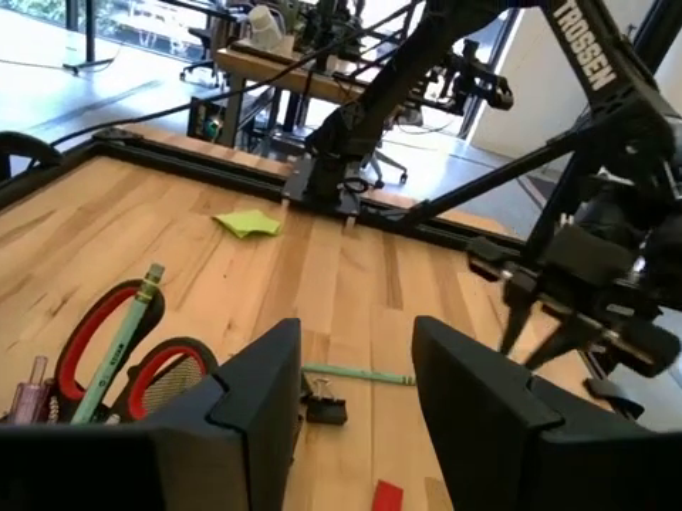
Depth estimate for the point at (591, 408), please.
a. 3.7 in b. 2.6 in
b
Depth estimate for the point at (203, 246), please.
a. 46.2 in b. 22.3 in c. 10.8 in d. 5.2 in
b
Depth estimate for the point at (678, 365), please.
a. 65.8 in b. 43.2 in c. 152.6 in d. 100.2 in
d
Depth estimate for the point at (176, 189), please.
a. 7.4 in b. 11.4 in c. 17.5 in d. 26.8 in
d
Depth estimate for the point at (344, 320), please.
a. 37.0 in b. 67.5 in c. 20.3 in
c
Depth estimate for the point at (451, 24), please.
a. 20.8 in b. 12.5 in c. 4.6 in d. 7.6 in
a
